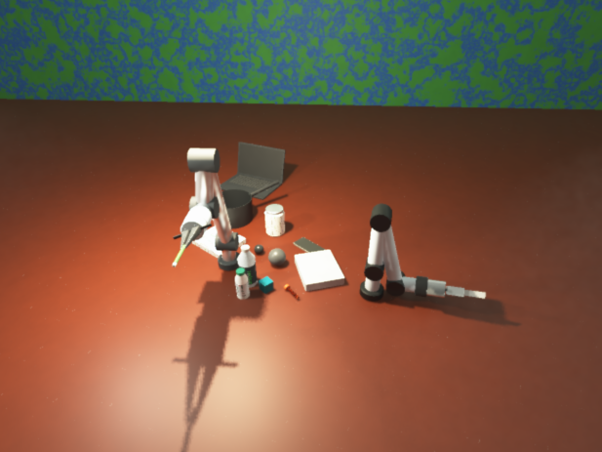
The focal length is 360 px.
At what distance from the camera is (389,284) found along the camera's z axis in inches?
50.72

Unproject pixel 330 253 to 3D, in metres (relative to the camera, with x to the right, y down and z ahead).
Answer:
(0.123, 0.115, 1.505)

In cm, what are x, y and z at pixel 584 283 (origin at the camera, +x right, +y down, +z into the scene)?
(109.8, 22.3, 139.1)

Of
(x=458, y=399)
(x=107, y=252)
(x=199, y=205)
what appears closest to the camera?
(x=458, y=399)

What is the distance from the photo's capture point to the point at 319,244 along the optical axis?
5.311 ft

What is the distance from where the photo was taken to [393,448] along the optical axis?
0.89m

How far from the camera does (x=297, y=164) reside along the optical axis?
238.4 centimetres

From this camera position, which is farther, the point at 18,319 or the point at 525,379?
the point at 18,319

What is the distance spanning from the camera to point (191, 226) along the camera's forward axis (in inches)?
41.36

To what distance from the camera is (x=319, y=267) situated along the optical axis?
1.43 meters

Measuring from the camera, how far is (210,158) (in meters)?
1.09

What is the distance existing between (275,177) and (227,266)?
0.83 m

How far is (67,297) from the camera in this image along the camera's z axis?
1346 millimetres

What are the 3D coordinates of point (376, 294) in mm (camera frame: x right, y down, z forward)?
(271, 247, 1299)

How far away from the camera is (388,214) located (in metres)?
1.14

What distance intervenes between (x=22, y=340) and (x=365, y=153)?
6.960ft

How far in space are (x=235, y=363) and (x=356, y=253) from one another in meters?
0.71

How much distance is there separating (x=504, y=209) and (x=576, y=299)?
2.156ft

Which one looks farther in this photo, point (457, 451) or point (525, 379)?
point (525, 379)

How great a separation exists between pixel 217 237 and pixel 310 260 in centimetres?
38.6

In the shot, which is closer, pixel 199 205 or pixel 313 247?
pixel 199 205

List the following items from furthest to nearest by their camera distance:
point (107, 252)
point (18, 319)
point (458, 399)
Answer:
point (107, 252), point (18, 319), point (458, 399)

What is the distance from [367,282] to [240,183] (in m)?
1.11
